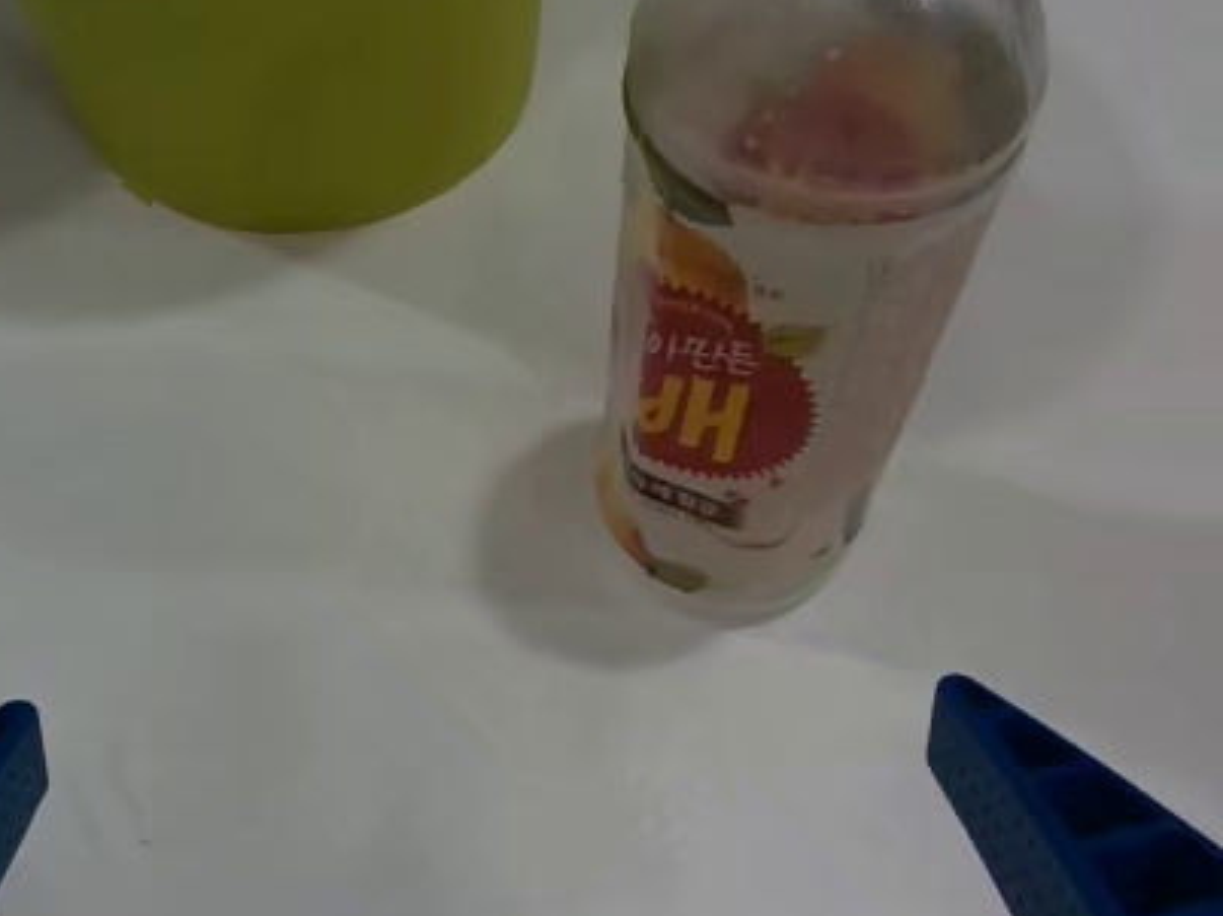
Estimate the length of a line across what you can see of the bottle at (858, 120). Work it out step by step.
Physical size ≈ 6.5 cm
Opposite edges: (630, 20), (1009, 186)
Size in the image = √((1009 - 630)² + (186 - 20)²) = 414 px
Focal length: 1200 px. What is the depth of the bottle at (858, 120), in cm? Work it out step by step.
Distance = focal length · physical size / size in the image = 1200 · 6.5 / 414 = 18.8 cm
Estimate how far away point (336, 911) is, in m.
0.25
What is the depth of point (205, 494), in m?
0.32
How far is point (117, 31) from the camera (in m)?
0.32
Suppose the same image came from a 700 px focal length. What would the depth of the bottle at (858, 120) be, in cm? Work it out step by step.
Distance = focal length · physical size / size in the image = 700 · 6.5 / 414 = 11.0 cm
